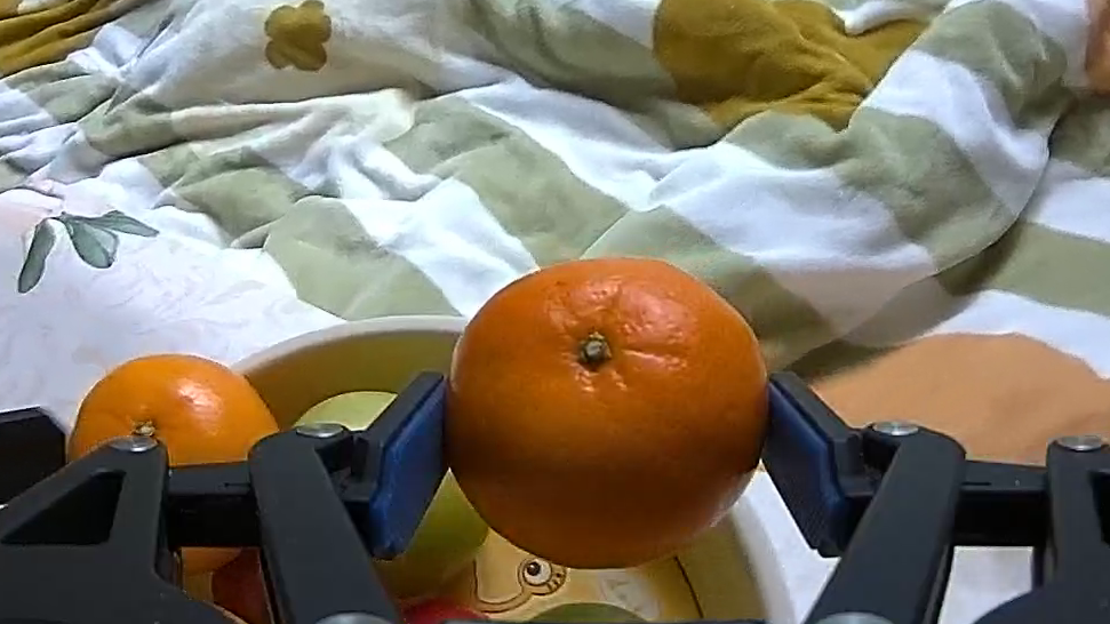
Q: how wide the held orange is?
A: 47 millimeters.
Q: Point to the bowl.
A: [361, 343]
